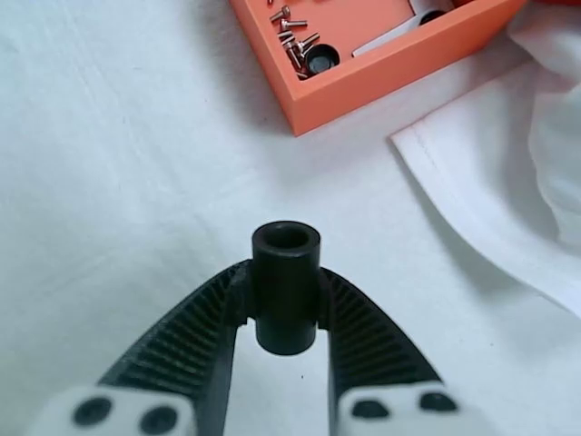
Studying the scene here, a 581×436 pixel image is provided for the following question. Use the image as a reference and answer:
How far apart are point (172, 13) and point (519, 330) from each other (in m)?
0.221

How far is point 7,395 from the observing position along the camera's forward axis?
0.189 meters

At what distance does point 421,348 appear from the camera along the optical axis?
18.7 cm

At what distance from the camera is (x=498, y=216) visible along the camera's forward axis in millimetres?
187

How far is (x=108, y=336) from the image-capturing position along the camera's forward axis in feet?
0.623

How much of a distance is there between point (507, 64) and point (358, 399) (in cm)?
18.3

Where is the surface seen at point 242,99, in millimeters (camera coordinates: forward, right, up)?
(197, -27, 57)

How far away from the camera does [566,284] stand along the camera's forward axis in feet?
0.527

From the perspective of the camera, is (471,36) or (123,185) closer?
(471,36)

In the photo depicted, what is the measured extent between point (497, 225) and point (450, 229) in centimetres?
2.0

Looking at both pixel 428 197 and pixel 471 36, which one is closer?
pixel 471 36

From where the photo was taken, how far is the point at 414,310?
188 mm

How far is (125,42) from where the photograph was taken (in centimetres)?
20.0

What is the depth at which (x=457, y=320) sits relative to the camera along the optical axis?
0.614 feet

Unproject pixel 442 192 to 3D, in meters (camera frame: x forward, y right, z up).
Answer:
(0.189, 0.066, 0.012)

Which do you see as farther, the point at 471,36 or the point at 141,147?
the point at 141,147

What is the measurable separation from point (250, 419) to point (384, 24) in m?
0.192

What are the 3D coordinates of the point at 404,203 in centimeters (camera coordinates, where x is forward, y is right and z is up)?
(19.2, 4.9, 0.7)

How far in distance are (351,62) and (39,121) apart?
15.4cm

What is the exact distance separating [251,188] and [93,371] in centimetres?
11.1

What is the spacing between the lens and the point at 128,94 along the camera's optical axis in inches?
7.81
